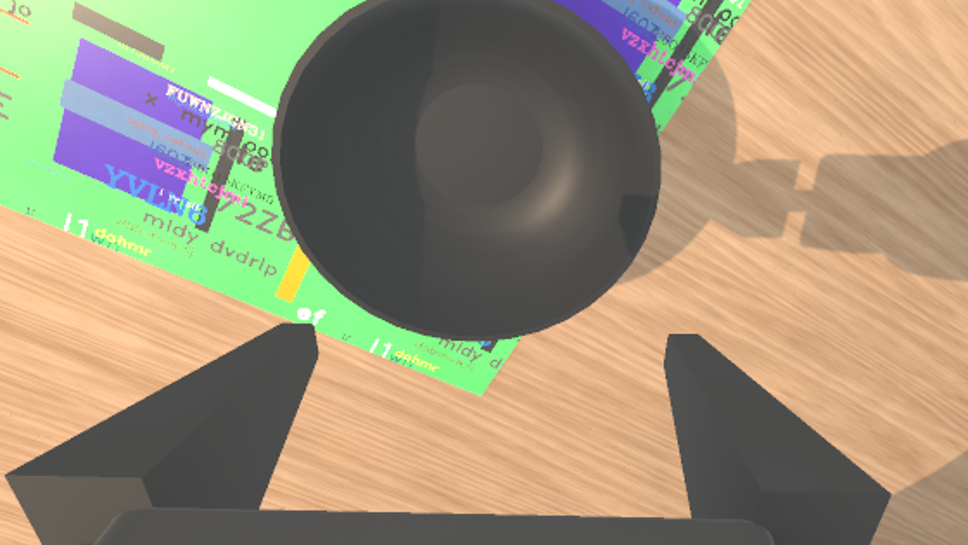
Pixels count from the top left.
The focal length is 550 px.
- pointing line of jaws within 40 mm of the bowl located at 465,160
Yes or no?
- yes
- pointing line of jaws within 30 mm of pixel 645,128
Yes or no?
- no
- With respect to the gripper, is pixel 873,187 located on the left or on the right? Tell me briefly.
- Should be right.
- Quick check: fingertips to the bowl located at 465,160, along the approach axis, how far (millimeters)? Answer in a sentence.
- That'd be 135 mm.
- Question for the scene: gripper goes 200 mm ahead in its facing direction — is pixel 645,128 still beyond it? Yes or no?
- no
